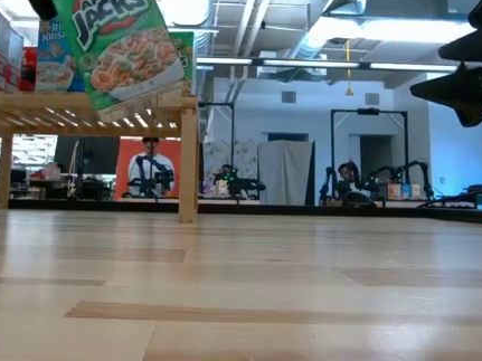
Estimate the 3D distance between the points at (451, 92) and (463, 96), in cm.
1.3
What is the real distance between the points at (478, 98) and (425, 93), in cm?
5.6
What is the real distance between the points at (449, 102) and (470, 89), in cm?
3.0
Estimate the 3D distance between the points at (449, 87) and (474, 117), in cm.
5.0
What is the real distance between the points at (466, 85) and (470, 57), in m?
0.086
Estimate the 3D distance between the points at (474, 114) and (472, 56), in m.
0.103
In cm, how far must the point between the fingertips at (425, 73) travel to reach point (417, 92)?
3.1
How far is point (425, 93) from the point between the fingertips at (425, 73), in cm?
3.4
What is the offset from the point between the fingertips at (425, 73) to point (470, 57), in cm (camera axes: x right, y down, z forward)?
1.5, -0.5, -3.8
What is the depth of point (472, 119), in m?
0.402
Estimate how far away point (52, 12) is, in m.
0.382
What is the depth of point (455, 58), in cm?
32.2
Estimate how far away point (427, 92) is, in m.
0.381
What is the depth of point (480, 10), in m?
0.386
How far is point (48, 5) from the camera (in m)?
0.384
